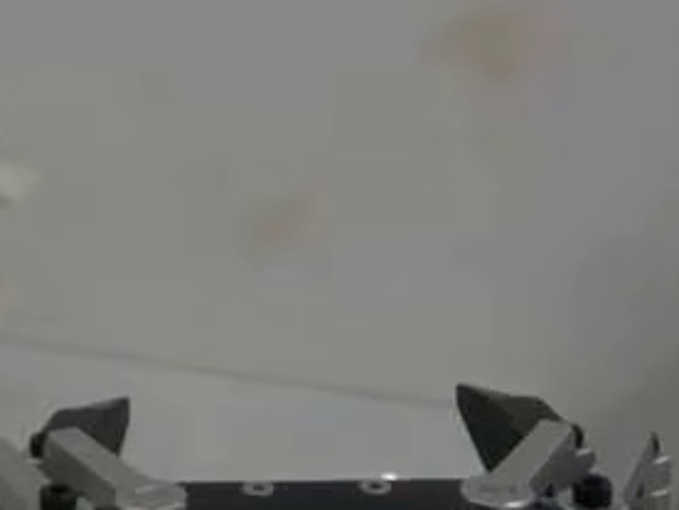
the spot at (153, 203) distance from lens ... 26.9 in
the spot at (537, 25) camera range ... 26.6 in
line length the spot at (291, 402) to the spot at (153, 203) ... 8.1 in
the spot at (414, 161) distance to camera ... 27.3 in
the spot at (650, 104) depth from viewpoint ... 27.4 in
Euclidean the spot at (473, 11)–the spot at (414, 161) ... 5.2 in
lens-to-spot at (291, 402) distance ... 26.9 in
